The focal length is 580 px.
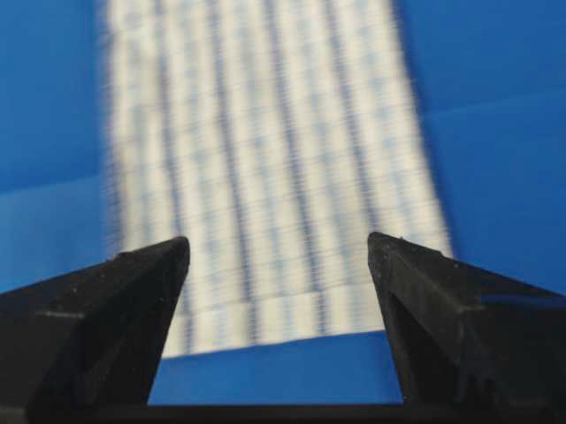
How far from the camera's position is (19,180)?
0.859 ft

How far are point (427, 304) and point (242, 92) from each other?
167mm

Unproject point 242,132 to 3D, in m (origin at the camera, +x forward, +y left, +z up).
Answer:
(0.245, 0.016, 0.038)

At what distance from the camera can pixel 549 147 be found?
0.715ft

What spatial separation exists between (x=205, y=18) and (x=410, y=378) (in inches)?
7.61

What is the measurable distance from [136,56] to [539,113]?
0.173m

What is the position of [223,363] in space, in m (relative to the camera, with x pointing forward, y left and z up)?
(0.223, 0.022, -0.056)

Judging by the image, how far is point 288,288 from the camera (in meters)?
0.225

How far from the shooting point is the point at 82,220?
0.822 feet

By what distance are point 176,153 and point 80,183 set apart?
0.150ft

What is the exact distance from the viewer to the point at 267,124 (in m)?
0.244

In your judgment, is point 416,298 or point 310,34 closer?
point 416,298

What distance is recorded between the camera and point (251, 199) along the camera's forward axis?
9.33 inches

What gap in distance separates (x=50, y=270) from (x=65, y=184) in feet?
0.129

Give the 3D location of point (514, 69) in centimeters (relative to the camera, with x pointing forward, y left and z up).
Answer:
(22.9, -9.4, 6.0)

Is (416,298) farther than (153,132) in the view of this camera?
No

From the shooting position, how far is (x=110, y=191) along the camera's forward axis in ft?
0.823

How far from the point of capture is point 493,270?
0.212 metres

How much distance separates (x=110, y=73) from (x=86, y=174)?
49mm

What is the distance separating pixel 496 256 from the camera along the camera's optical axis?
0.213m
